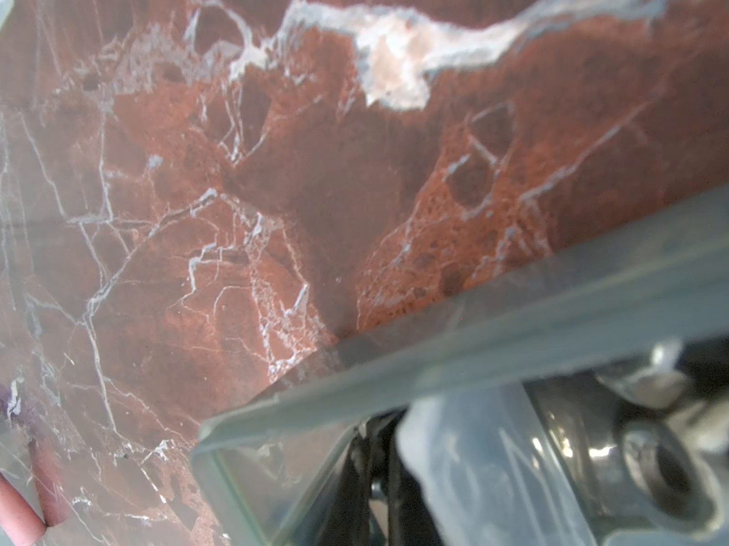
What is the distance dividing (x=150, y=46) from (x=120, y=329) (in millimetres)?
138

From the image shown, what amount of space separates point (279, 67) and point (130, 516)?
0.332 meters

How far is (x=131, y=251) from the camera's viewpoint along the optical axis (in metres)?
0.154

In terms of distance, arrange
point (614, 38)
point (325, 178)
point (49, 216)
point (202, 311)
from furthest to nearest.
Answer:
point (49, 216)
point (202, 311)
point (325, 178)
point (614, 38)

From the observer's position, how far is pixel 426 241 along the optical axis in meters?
0.086

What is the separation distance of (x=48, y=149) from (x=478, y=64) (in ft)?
0.691

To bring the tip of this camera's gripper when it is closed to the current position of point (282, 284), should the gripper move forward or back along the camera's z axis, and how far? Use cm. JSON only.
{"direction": "forward", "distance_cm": 2.1}

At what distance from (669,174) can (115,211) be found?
0.201 m

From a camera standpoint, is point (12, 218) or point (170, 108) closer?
point (170, 108)

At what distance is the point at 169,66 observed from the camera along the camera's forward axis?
113 millimetres

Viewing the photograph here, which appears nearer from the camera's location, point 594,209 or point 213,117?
point 594,209

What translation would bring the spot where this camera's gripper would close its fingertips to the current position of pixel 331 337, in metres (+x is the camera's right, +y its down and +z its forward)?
(-0.014, -0.029, 0.017)

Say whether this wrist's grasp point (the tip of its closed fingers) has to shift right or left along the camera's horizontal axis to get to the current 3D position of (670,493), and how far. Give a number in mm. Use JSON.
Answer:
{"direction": "right", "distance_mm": 61}

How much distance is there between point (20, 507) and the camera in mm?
369

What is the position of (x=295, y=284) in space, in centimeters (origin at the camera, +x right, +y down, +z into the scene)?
(-2.4, 0.4, 11.2)

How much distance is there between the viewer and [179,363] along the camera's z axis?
16.1 centimetres

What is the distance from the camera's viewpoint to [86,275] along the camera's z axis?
0.181 meters

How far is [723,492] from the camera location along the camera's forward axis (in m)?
0.054

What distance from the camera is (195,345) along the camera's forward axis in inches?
5.91

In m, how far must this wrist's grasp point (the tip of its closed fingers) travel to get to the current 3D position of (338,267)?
0.054

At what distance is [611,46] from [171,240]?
0.157 meters

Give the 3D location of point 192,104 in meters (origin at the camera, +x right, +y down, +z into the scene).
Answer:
(-0.061, -0.056, 0.113)

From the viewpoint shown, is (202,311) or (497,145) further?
(202,311)

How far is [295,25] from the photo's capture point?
0.289 feet

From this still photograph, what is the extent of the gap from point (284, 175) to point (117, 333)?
15.3 centimetres

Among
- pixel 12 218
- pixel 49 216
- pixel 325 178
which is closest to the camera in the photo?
pixel 325 178

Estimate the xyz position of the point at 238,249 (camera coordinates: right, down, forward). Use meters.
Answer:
(-0.048, -0.008, 0.121)
